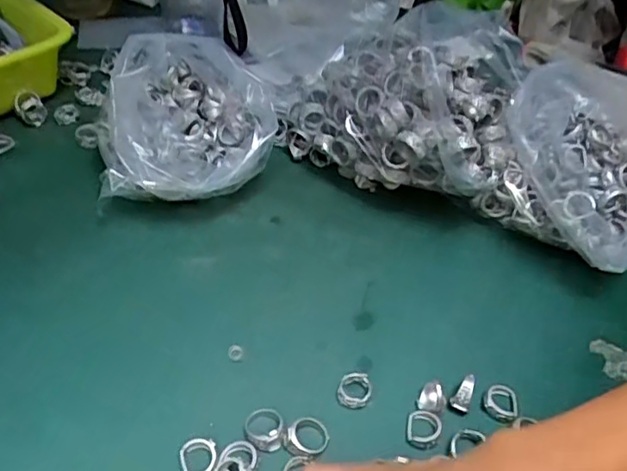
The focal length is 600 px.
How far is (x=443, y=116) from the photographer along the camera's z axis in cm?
46.9

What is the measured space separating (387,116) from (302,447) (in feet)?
0.85

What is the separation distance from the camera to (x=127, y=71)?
0.49 meters

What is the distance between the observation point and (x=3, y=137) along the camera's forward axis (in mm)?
569

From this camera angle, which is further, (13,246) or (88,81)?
(88,81)

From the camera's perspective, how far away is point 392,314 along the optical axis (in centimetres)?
44.9

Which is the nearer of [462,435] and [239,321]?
[462,435]

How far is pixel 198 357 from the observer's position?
16.59 inches

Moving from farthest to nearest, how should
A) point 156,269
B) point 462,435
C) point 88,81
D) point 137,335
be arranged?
point 88,81, point 156,269, point 137,335, point 462,435

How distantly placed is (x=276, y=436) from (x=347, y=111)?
28.1 centimetres

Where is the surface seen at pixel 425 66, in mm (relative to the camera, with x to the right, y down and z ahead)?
(88, -132, 468)

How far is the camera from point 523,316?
1.484 feet

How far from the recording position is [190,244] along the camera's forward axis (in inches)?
19.62

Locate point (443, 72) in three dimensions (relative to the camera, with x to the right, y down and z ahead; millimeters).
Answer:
(109, -136, 495)

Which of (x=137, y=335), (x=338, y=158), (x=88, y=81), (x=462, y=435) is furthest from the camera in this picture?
(x=88, y=81)

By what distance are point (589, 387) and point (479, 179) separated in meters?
0.17

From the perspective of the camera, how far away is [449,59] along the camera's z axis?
50.0 cm

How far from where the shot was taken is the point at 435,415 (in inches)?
15.34

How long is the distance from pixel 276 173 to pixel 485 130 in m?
0.20

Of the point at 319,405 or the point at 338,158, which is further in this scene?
the point at 338,158

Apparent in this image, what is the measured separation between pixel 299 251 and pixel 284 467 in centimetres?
19.1

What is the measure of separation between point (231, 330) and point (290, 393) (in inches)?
2.74

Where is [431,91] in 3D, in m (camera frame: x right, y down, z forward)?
(0.094, -0.114, 0.475)
